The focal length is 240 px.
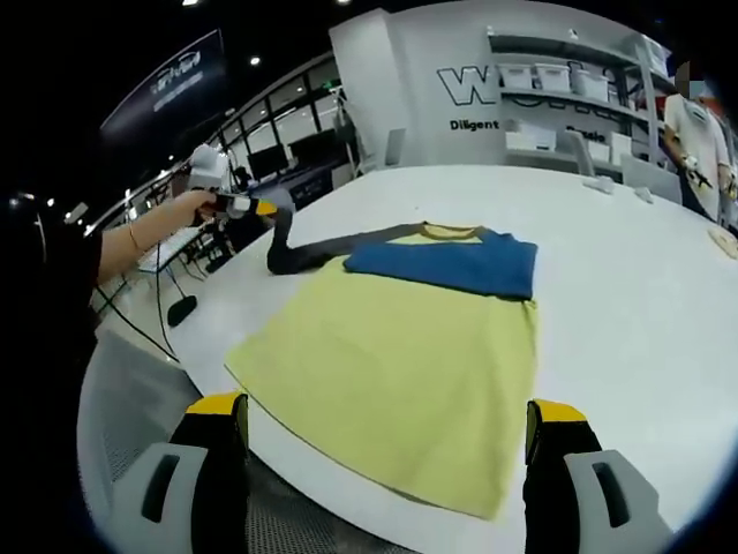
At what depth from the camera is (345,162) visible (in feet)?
8.215

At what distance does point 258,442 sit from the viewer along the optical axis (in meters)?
0.189

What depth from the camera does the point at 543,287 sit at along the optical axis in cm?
27.7

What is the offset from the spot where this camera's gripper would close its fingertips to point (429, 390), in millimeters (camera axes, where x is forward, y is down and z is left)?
(82, 39, -32)

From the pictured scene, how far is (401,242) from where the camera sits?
44.5 cm

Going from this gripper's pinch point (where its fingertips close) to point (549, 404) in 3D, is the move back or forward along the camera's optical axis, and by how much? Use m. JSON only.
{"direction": "back", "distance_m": 0.047}

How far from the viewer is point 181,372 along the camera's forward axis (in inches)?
11.53

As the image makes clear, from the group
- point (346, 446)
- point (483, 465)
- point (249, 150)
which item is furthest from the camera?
point (249, 150)

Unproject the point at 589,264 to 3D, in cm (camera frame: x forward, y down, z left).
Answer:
(28.7, -4.0, -33.6)

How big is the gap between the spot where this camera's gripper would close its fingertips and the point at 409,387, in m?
0.098

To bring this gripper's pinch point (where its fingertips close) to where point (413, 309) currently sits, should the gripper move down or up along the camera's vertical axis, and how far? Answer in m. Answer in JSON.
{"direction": "up", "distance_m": 0.030}

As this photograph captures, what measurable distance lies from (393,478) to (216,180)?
455 millimetres

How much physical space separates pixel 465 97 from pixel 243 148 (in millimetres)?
4389

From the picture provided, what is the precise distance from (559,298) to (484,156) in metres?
2.562

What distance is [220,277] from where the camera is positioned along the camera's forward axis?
54.3 cm

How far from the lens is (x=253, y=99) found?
118.20 inches

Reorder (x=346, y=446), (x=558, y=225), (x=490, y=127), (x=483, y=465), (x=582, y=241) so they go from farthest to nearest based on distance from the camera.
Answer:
1. (x=490, y=127)
2. (x=558, y=225)
3. (x=582, y=241)
4. (x=346, y=446)
5. (x=483, y=465)

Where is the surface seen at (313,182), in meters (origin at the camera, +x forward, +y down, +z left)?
(2.229, -1.078, 0.701)

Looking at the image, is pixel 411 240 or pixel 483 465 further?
pixel 411 240

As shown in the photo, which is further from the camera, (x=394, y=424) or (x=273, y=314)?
(x=273, y=314)

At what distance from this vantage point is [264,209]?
39.1cm

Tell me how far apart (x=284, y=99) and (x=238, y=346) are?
14.747 ft

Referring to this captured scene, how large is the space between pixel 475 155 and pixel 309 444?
110.33 inches

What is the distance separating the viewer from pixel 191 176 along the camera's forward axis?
26.9cm

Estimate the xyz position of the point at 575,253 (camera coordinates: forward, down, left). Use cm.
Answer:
(31.7, -6.2, -33.1)

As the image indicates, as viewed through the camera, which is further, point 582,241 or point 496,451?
point 582,241

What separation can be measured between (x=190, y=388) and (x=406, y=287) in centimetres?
37.8
